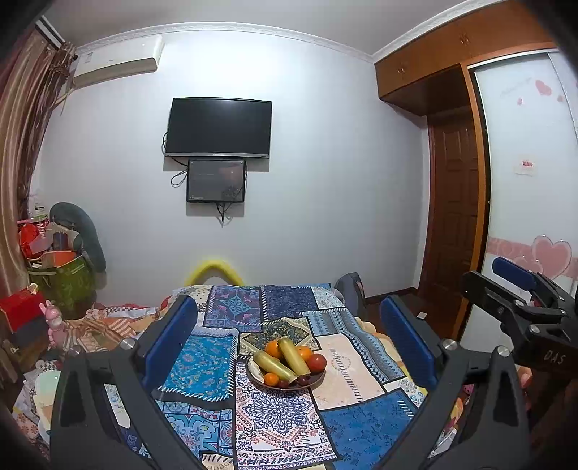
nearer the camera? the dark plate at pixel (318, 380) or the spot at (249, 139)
Looks like the dark plate at pixel (318, 380).
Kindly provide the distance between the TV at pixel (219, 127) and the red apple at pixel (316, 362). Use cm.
It's about 144 centimeters.
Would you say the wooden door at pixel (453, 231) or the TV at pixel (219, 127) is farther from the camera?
It would be the wooden door.
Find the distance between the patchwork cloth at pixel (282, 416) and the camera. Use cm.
I'd say 33 centimeters.
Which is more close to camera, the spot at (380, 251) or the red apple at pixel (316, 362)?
Looks like the red apple at pixel (316, 362).
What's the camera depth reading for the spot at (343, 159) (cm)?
Looks like 173 centimeters.
